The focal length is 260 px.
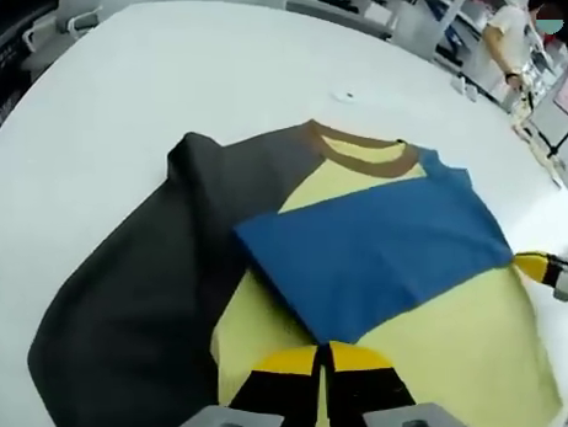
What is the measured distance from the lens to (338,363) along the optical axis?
0.085 metres

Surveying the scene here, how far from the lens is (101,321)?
0.346 ft

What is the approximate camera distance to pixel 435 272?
183mm

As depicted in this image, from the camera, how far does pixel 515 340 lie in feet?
0.545

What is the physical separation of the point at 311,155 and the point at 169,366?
0.192 metres

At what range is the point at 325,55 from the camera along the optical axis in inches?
16.79

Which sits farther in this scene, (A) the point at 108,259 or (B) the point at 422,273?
(B) the point at 422,273

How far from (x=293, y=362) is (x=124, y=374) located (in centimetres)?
8.9

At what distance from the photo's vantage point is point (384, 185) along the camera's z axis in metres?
0.225

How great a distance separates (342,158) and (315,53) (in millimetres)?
313

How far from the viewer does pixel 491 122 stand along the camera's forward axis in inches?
26.20

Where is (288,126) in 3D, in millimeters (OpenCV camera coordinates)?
(3, -87, 250)

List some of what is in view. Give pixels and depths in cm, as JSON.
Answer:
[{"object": "garment", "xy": [446, 351], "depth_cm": 14.8}, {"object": "blue sleeve", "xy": [371, 255], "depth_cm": 17.1}]

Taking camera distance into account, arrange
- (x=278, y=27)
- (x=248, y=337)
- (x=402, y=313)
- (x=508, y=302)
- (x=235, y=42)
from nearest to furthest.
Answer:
(x=248, y=337)
(x=402, y=313)
(x=508, y=302)
(x=235, y=42)
(x=278, y=27)

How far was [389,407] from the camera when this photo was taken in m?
0.054

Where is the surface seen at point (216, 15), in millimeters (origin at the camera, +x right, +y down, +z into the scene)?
(-174, -466, 471)

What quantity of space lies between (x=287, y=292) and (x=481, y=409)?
0.637 ft

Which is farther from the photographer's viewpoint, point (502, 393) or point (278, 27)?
point (278, 27)
